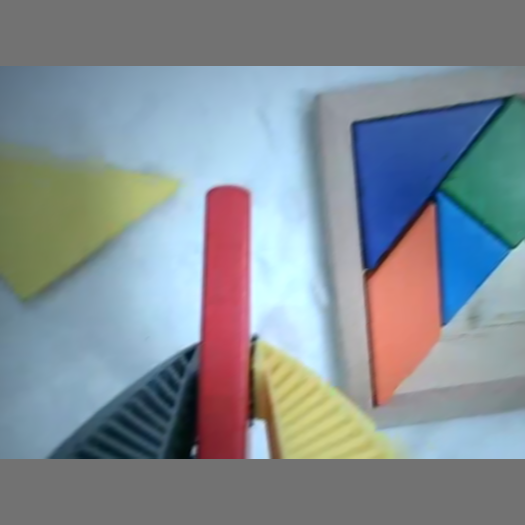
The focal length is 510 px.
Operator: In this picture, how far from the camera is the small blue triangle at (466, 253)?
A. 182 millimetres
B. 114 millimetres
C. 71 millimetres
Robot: A.
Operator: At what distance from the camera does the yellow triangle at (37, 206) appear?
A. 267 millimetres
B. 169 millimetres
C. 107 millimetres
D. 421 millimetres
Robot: B.
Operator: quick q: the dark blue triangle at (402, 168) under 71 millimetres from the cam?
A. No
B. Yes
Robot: A.
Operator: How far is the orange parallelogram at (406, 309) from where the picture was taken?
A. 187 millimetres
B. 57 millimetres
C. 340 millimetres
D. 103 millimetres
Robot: A.
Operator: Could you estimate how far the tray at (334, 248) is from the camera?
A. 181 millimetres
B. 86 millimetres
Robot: A.
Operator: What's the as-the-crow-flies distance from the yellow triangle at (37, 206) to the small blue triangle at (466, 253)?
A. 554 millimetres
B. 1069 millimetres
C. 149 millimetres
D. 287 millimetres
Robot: C.
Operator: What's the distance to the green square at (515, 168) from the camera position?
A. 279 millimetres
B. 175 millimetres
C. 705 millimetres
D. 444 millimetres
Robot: B.
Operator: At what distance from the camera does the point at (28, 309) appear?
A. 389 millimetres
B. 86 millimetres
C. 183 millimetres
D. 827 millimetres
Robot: C.
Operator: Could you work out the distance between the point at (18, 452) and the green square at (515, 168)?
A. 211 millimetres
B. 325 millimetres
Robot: A.
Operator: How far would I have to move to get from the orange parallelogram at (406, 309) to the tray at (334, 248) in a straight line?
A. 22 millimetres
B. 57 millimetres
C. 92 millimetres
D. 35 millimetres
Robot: D.
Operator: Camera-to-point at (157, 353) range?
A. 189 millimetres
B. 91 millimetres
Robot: A.
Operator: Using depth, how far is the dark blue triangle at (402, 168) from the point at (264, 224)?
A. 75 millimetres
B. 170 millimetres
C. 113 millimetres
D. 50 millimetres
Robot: D.
